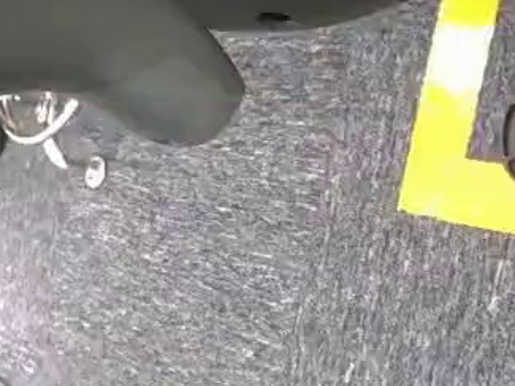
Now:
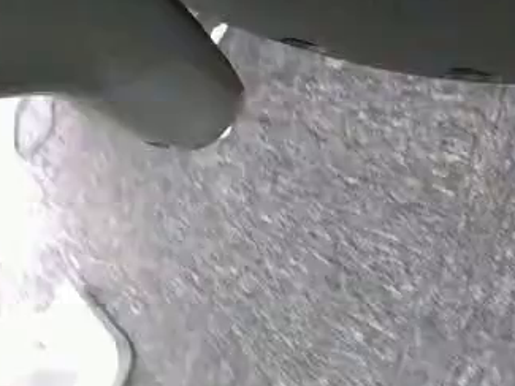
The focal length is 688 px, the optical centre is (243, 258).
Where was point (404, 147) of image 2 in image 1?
[268, 173]
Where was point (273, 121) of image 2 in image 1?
[143, 164]
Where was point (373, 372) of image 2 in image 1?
[266, 385]
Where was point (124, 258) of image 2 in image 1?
[12, 319]
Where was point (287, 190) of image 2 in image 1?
[165, 227]
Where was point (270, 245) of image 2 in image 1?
[155, 283]
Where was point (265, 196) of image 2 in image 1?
[145, 237]
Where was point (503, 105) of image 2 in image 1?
[348, 123]
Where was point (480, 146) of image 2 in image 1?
[334, 162]
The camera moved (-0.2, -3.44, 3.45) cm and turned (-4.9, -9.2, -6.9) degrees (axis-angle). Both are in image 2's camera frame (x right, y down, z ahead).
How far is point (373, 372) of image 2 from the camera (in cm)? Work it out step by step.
In image 1: (266, 385)
Lens distortion: small
Corrected for the turn = (266, 385) rotated by (4.9, 9.2, 6.9) degrees = (365, 335)
Shift in y = 335 - 372 = -37 px
Pixels from centre = 335 - 258 = 77 px
Depth = (focal length × move down - pixels from centre × move ahead) / shift = (688 × (-3.44) - 77 × 3.45) / (-37) = (-2366.72 - 265.65) / (-37) = -2632.37 / (-37) = 71.1 cm
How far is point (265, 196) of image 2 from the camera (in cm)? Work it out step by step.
In image 1: (145, 237)
Lens distortion: small
Corrected for the turn = (145, 237) rotated by (4.9, 9.2, 6.9) degrees = (262, 173)
Shift in y = 173 - 196 = -23 px
Pixels from centre = 173 - 258 = -85 px
Depth = (focal length × move down - pixels from centre × move ahead) / shift = (688 × (-3.44) - (-85) × 3.45) / (-23) = (-2366.72 - (-293.25)) / (-23) = -2073.47 / (-23) = 90.2 cm
